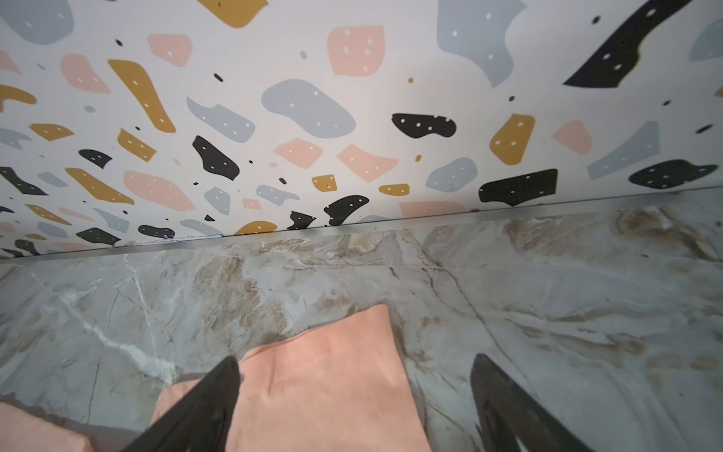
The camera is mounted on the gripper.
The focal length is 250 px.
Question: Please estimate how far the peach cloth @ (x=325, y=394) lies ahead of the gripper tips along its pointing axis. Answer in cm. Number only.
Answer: 4.2

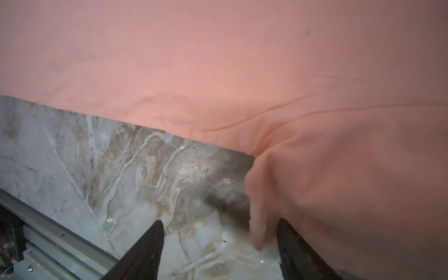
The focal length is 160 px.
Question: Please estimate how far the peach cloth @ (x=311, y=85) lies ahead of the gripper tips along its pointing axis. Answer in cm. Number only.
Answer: 2.0

